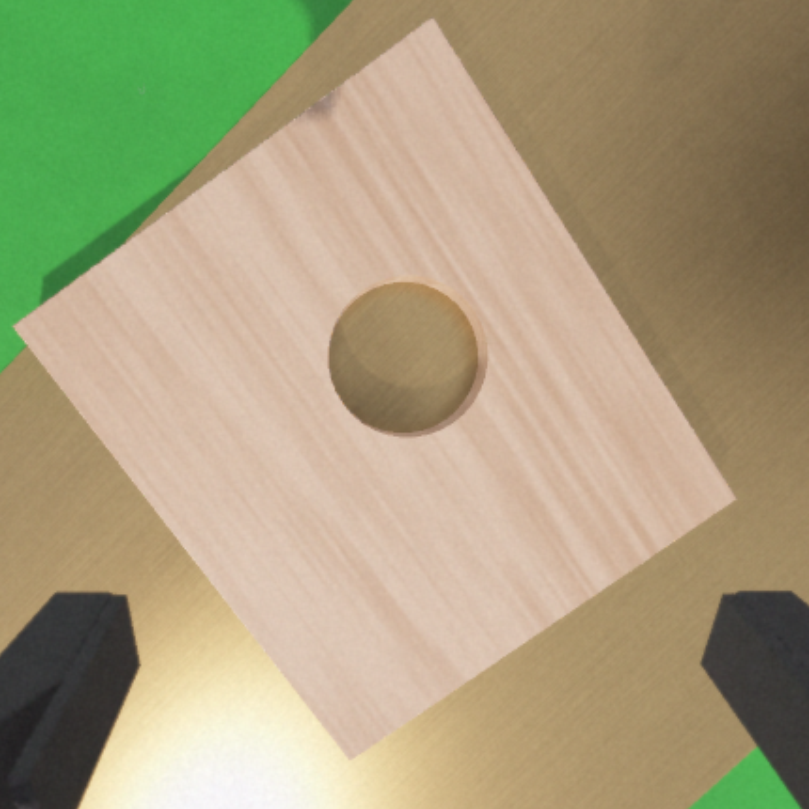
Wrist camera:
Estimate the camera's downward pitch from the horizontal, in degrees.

83

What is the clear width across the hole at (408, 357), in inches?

2

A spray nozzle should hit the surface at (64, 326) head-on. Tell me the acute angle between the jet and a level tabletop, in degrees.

90

